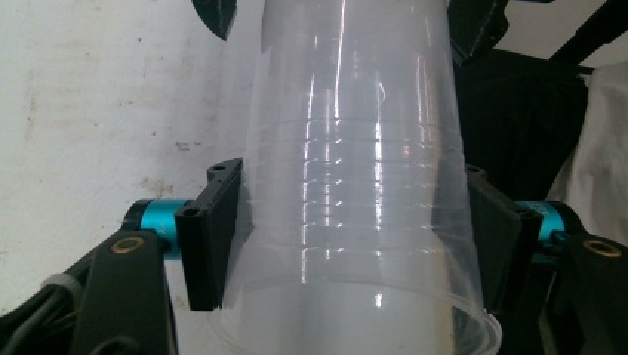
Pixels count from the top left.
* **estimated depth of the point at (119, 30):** 221mm
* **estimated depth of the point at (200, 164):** 207mm
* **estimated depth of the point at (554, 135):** 334mm
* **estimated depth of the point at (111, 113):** 210mm
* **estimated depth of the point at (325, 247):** 69mm
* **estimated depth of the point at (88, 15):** 221mm
